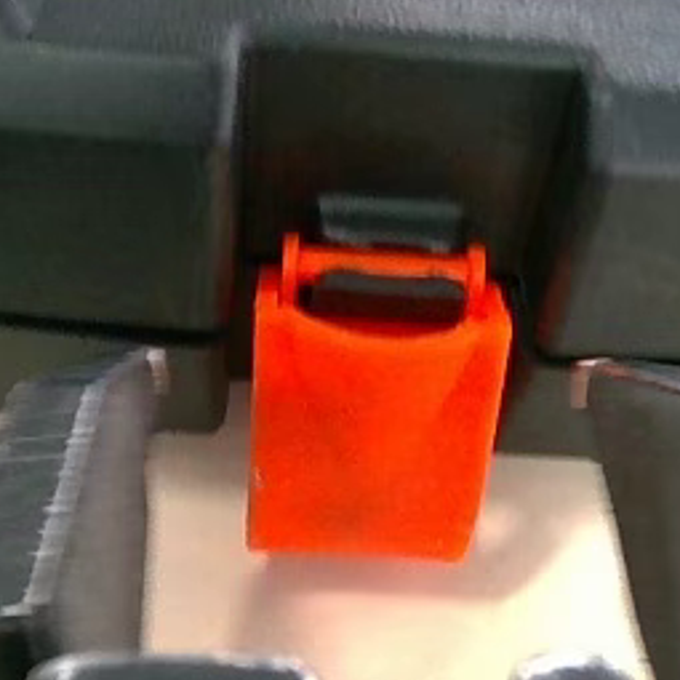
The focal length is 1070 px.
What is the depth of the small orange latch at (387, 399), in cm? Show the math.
Actual span ≈ 2.8 cm
Edge pixels: (250, 394), (503, 405)
Span in the image = √((503 - 250)² + (405 - 394)²) = 253 px
Distance from the camera = focal length · actual span / span in the image = 1070 · 2.8 / 253 = 11.8 cm
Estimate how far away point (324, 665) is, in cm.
13.2
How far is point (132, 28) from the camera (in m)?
0.102
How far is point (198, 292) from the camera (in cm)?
11.2
